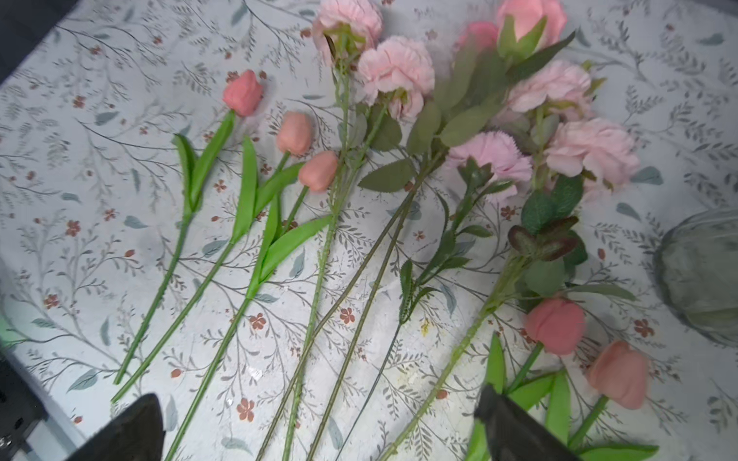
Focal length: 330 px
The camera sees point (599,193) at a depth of 347 mm.
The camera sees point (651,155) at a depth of 356 mm.
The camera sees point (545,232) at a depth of 305 mm.
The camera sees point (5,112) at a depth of 371 mm.
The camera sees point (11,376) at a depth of 287 mm.
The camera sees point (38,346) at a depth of 301 mm.
